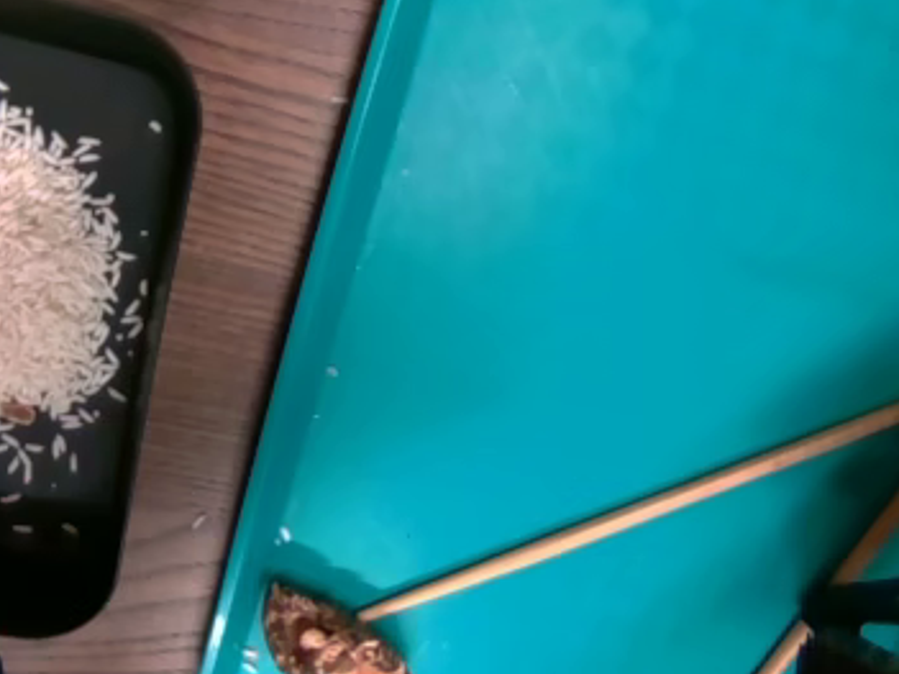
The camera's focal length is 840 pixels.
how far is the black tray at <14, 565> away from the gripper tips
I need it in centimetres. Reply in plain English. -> Right now, the black tray at <14, 565> is 23.3 cm from the gripper tips.
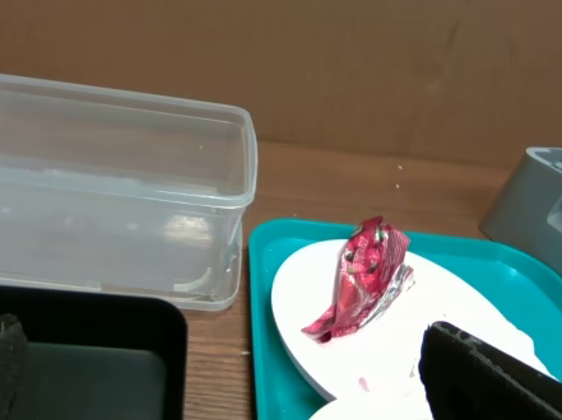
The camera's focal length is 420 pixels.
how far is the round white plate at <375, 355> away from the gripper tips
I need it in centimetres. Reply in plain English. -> Right now, the round white plate at <375, 355> is 24.4 cm from the gripper tips.
